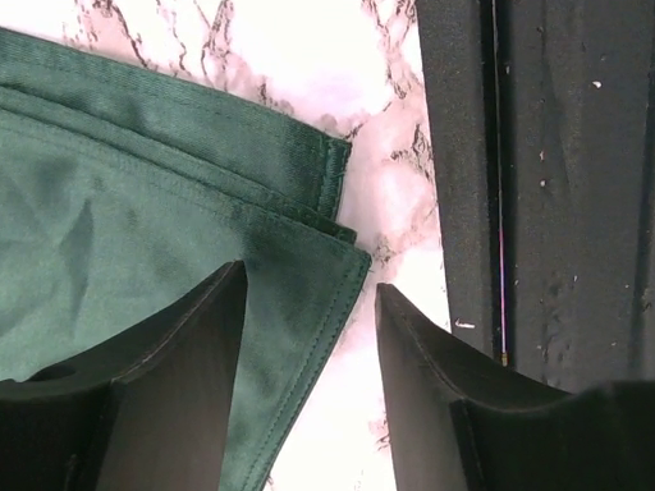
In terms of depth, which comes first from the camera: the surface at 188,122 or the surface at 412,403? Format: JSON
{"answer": "surface at 412,403"}
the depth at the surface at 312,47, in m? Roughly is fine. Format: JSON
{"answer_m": 0.14}
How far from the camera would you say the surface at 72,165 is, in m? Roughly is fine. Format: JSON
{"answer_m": 0.15}
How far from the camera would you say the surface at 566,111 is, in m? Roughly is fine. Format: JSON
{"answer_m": 0.15}
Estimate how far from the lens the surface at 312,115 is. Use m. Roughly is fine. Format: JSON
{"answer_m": 0.15}
